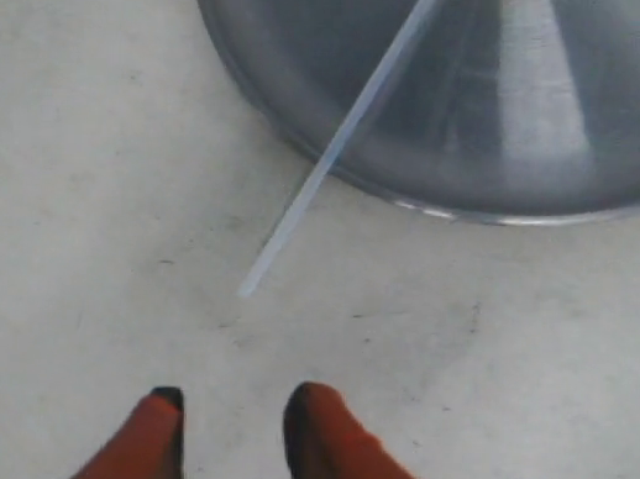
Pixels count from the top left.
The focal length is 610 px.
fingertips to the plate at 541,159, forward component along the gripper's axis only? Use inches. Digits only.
5.0
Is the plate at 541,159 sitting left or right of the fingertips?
right
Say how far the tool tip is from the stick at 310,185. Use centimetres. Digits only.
15.6
